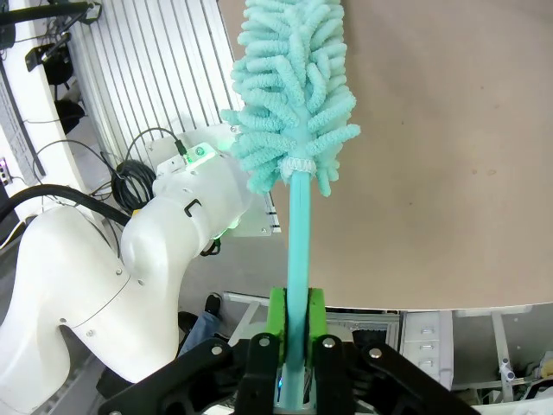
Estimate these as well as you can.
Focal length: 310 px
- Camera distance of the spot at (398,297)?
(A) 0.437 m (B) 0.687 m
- A
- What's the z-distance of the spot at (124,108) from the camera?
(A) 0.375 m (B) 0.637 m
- B
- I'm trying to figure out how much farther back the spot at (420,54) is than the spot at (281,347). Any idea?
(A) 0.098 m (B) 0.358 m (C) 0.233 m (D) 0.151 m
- D
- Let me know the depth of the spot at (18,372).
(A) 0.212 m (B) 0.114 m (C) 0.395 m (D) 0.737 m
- A
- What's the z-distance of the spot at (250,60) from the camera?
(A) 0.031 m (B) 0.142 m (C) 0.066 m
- B
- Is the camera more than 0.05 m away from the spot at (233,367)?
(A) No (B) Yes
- B
